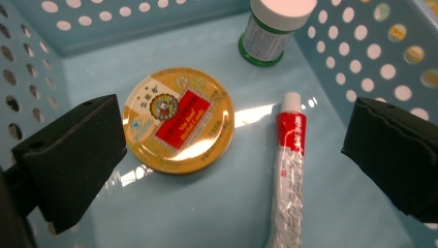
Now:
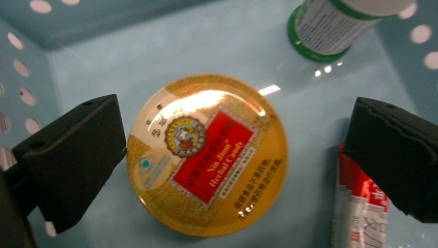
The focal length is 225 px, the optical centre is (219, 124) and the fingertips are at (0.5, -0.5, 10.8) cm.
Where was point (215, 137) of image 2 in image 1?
[185, 107]
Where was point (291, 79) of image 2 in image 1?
[243, 77]
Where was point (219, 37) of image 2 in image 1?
[190, 50]
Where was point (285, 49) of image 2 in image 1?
[238, 58]
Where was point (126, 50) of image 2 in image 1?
[122, 57]
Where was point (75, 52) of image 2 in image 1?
[84, 59]
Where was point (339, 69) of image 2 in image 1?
[275, 71]
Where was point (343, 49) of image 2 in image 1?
[275, 56]
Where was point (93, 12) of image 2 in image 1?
[99, 32]
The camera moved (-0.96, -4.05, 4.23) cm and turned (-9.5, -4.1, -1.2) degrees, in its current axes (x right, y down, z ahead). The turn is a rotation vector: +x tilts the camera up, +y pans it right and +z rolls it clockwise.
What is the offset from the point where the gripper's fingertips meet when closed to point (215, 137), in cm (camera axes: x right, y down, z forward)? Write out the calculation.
In image 1: (185, 107)
Lens distortion: small
Corrected for the turn = (185, 107) rotated by (9.5, 4.1, 1.2) degrees = (201, 68)
Shift in y = 68 - 137 = -69 px
Pixels from centre = 68 - 124 = -56 px
Depth = (focal length × move down - pixels from centre × move ahead) / shift = (225 × (-4.05) - (-56) × 4.23) / (-69) = (-911.25 - (-236.88)) / (-69) = -674.37 / (-69) = 9.8 cm
Right of the camera = (x - centre x) × depth / focal length = (215 - 219) × 9.8 / 225 = -0.2 cm
Down from the camera = (y - centre y) × depth / focal length = (137 - 124) × 9.8 / 225 = 0.6 cm
Offset = (right, down, depth) - fingertips = (-0.2, 0.6, 9.8) - (0.5, -0.5, 10.8) = (-0.7, 1.1, -1.0) cm
Would the fingertips close on that exact spot? yes
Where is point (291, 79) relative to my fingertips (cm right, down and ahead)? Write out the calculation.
In image 1: (243, 77)
Lens distortion: small
Corrected for the turn = (243, 77) rotated by (9.5, 4.1, 1.2) degrees = (263, 36)
Shift in y = 36 - 79 = -43 px
Pixels from centre = 36 - 124 = -88 px
Depth = (focal length × move down - pixels from centre × move ahead) / shift = (225 × (-4.05) - (-88) × 4.23) / (-43) = (-911.25 - (-372.24)) / (-43) = -539.01 / (-43) = 12.5 cm
Right of the camera = (x - centre x) × depth / focal length = (291 - 219) × 12.5 / 225 = 4.0 cm
Down from the camera = (y - centre y) × depth / focal length = (79 - 124) × 12.5 / 225 = -2.5 cm
Offset = (right, down, depth) - fingertips = (4.0, -2.5, 12.5) - (0.5, -0.5, 10.8) = (3.5, -2.0, 1.7) cm
Would the fingertips close on that exact spot? no
